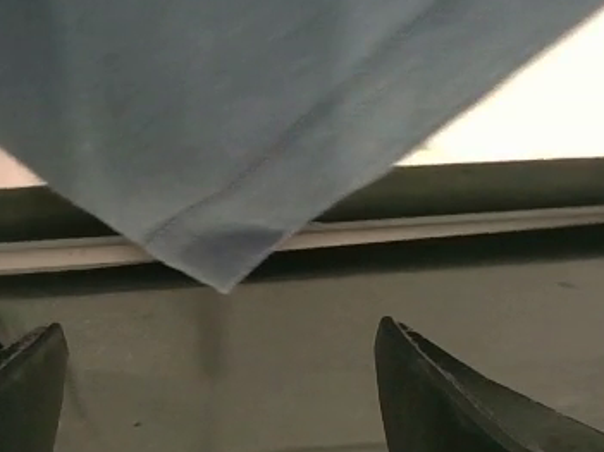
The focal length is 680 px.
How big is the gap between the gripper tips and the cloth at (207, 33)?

6.5cm

